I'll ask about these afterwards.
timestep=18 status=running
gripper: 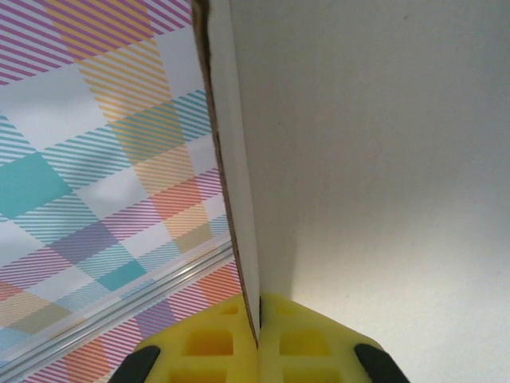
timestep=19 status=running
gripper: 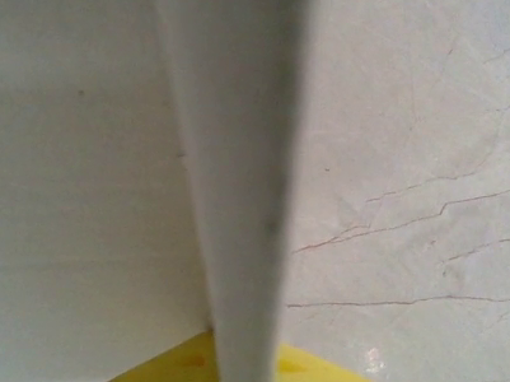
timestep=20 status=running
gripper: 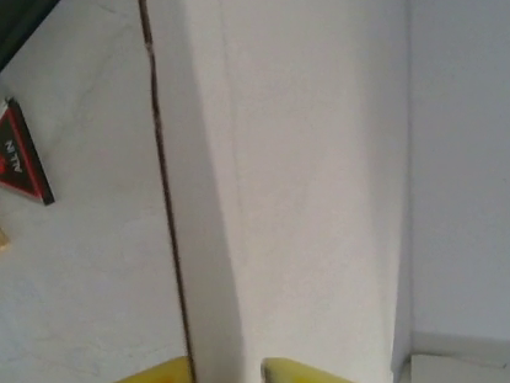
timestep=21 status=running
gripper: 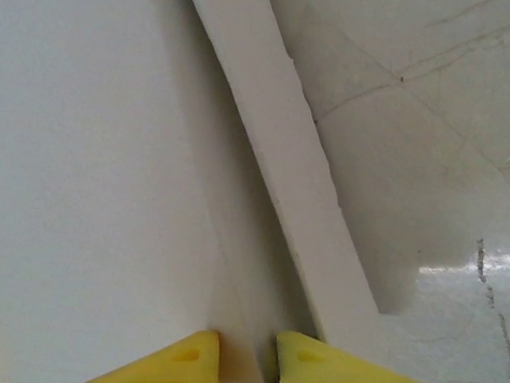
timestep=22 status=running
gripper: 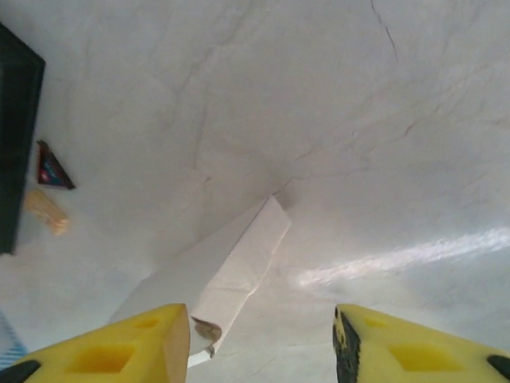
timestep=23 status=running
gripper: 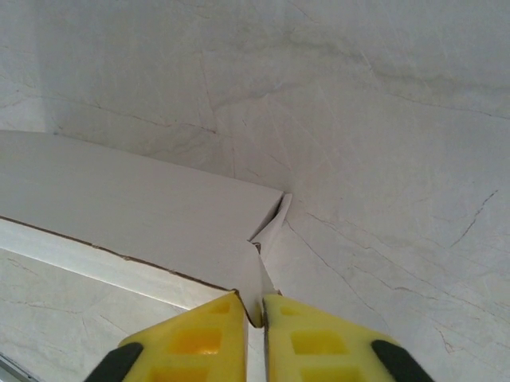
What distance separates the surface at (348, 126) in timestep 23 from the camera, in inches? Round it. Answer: Looks like 8 in.
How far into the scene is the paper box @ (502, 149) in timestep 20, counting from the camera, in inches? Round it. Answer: Depth: 9 in.
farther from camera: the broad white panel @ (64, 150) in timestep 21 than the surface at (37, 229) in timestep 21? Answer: no
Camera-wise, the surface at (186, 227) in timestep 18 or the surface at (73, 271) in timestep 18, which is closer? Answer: Should be the surface at (73, 271) in timestep 18.
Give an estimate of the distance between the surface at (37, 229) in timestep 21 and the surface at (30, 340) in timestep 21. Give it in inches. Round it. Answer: It comes to 2 in.
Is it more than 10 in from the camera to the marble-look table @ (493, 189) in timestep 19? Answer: no
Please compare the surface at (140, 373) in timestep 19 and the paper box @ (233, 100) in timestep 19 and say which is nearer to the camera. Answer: Closer: the surface at (140, 373) in timestep 19
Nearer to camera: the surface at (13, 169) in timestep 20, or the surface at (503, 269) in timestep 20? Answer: The surface at (503, 269) in timestep 20 is nearer the lens.
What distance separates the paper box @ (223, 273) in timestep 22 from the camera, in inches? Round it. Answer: Somewhere near 8 in.
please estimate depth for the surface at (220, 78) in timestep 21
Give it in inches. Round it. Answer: It's about 3 in away.
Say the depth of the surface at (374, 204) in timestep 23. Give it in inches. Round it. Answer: Approximately 8 in.
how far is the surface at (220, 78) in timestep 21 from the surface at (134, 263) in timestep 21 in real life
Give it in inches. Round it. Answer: ~2 in
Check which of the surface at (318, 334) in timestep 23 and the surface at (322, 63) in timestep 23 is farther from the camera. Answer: The surface at (322, 63) in timestep 23 is farther.
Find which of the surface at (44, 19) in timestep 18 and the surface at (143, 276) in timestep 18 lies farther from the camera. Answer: The more distant is the surface at (143, 276) in timestep 18.
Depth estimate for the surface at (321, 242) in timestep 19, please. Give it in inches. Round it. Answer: Maybe 6 in.
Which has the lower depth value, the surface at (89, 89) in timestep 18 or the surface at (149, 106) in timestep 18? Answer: The surface at (89, 89) in timestep 18 is the nearer one.
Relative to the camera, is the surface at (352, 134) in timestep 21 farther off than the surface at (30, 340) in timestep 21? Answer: no
